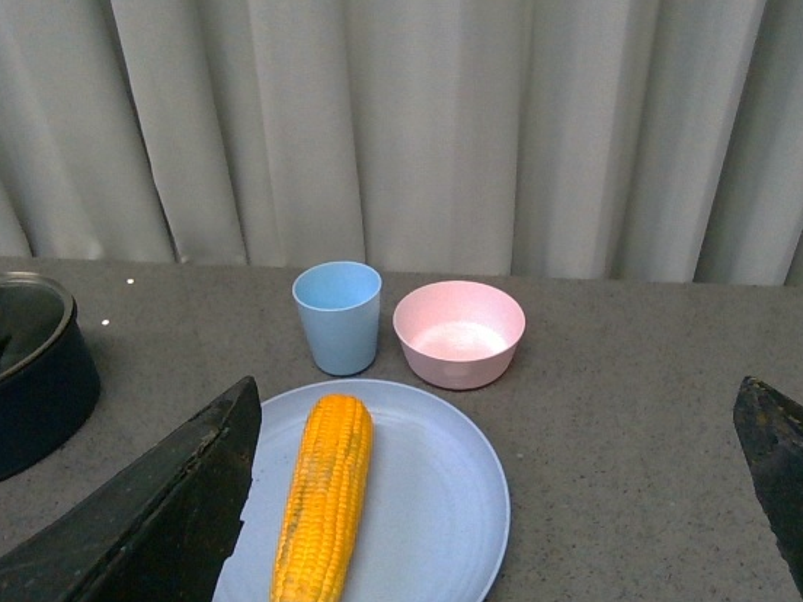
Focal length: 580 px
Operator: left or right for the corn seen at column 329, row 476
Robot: Left.
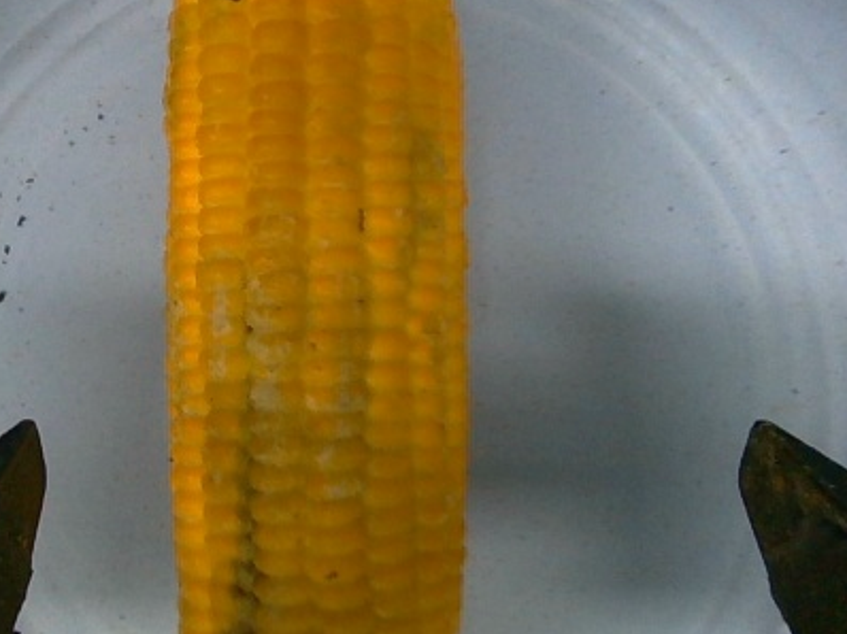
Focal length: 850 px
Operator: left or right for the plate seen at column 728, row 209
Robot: Right.
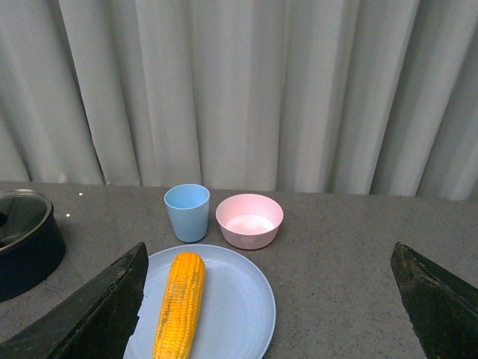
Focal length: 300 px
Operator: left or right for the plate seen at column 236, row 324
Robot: Left.
